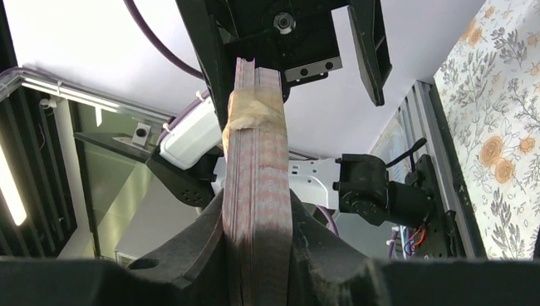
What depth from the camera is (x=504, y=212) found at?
0.406 meters

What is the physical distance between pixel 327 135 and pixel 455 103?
13.85 inches

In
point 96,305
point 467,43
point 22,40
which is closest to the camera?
point 96,305

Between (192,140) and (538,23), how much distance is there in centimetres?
45.8

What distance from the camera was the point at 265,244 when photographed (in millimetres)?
85

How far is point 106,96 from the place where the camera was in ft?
2.900

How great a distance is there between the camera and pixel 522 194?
15.29 inches

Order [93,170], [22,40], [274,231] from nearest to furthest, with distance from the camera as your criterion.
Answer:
[274,231], [22,40], [93,170]

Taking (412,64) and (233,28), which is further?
(412,64)

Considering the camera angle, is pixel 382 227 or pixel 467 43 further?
pixel 382 227

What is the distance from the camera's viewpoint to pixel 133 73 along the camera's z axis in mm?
824

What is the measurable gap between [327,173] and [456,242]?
0.189m

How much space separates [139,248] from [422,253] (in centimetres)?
221.2

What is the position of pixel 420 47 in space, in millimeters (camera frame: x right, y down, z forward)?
(292, -205, 702)

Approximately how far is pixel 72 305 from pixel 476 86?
60.6 cm

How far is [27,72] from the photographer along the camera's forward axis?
2.812 ft

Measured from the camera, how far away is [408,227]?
21.65 inches

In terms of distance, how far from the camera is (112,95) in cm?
87.8

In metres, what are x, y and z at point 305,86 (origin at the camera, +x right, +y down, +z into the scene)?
(0.078, -0.149, 0.804)

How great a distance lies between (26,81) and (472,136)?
96.6 centimetres

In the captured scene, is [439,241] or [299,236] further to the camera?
[439,241]

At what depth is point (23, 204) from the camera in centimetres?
305.4

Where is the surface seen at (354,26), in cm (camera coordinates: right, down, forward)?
(5.2, -7.8, 22.3)
